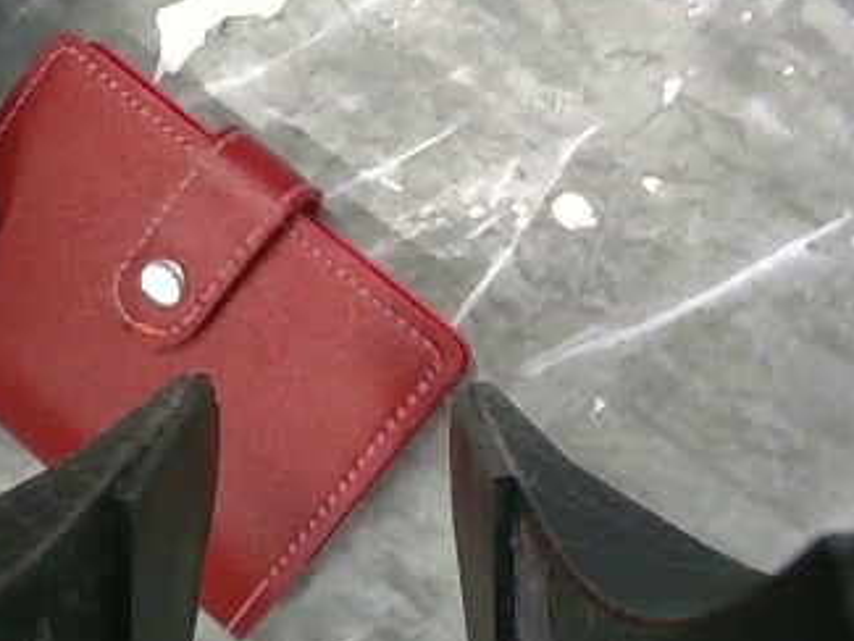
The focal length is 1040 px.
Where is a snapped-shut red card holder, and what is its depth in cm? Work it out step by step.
Pixel: (156, 253)
Opposite edges: (42, 458), (297, 175)
Span in pixels = sqrt((297 - 42)^2 + (458 - 175)^2) = 381 px
Real span ≈ 7.8 cm
Distance from the camera = focal length * real span / span in pixels = 1040 * 7.8 / 381 = 21.3 cm
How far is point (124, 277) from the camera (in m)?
0.200
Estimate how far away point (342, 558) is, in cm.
21.4
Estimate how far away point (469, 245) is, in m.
0.204
